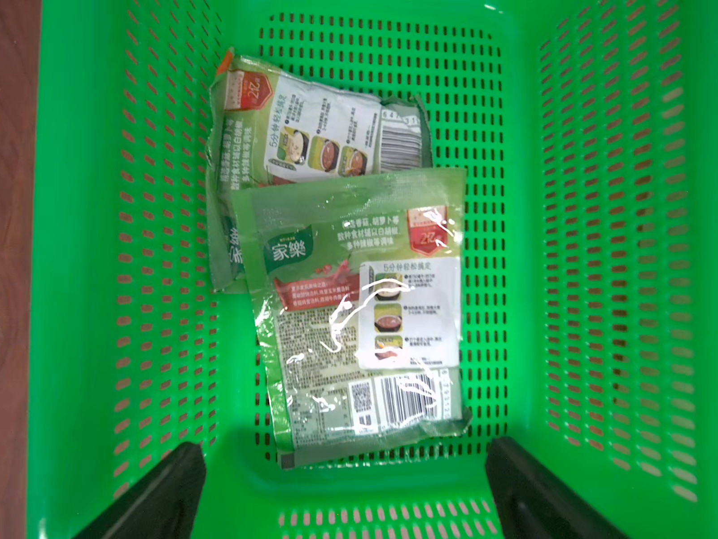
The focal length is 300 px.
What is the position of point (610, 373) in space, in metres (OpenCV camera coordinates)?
(0.135, 0.052, 0.166)

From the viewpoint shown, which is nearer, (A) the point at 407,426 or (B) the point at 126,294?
(B) the point at 126,294

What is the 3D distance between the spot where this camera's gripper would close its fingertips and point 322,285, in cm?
8.8

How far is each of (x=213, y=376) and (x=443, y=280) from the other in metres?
0.143

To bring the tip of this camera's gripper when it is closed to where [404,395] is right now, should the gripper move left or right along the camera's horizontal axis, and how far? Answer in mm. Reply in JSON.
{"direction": "right", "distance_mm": 31}

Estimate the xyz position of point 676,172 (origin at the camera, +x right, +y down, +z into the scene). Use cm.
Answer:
(14.2, -4.1, 14.1)

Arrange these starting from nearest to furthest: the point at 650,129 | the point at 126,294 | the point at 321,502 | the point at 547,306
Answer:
the point at 126,294 < the point at 650,129 < the point at 321,502 < the point at 547,306

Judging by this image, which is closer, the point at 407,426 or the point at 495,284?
the point at 407,426

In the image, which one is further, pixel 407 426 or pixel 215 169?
pixel 407 426

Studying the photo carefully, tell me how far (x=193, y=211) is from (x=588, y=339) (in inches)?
9.02

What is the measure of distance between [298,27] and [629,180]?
210 mm

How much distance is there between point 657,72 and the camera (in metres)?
0.149

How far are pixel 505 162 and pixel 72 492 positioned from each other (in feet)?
0.870

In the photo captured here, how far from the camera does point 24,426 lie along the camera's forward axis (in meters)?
0.167

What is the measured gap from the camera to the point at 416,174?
171mm

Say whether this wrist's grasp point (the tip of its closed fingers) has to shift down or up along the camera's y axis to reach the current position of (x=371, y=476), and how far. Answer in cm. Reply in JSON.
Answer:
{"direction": "down", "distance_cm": 7.0}

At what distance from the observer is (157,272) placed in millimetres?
130

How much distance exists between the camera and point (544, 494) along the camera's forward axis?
7.0 centimetres

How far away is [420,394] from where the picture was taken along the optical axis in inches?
7.19

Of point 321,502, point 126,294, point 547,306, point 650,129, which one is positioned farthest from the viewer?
point 547,306

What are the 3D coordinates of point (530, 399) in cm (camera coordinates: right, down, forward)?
(11.7, 8.3, 20.9)

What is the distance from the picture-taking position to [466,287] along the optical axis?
8.07 inches

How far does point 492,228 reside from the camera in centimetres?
21.3

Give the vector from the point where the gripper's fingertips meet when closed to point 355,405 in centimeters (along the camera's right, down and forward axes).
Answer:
(0.1, 2.3, 8.3)

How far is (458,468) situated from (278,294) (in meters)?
0.158

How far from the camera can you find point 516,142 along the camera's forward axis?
0.216 meters

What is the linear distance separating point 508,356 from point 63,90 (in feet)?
0.819
